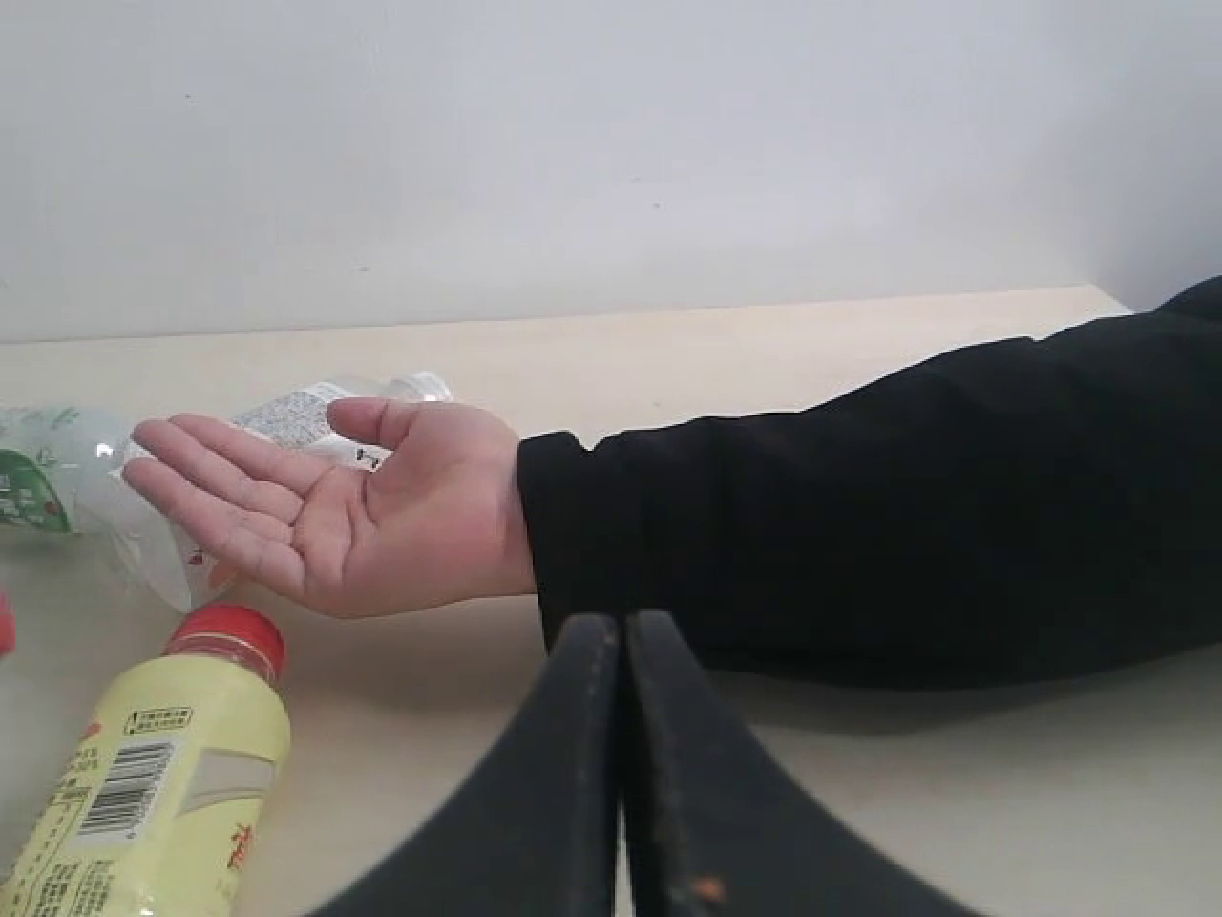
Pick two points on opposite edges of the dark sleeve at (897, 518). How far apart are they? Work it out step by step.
True span ≈ 10.4 cm
Edges: (867, 386), (936, 684)
Span in pixels = √((936 - 867)² + (684 - 386)²) = 306 px
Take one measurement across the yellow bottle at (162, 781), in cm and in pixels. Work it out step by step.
True span ≈ 5.7 cm
Edges: (83, 740), (252, 829)
Span in pixels = √((252 - 83)² + (829 - 740)²) = 191 px
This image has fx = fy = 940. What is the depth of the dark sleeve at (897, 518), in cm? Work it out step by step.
Depth = focal length · true span / span in pixels = 940 · 10.4 / 306 = 31.9 cm
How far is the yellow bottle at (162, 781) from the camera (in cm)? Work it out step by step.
Depth = focal length · true span / span in pixels = 940 · 5.7 / 191 = 28.1 cm
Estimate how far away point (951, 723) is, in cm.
36.0
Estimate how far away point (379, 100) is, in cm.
61.6
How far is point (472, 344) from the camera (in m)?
0.662
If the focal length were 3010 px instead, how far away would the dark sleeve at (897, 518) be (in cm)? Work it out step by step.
Depth = focal length · true span / span in pixels = 3010 · 10.4 / 306 = 102.3 cm
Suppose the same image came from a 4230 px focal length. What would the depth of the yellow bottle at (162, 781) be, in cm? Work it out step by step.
Depth = focal length · true span / span in pixels = 4230 · 5.7 / 191 = 126.2 cm
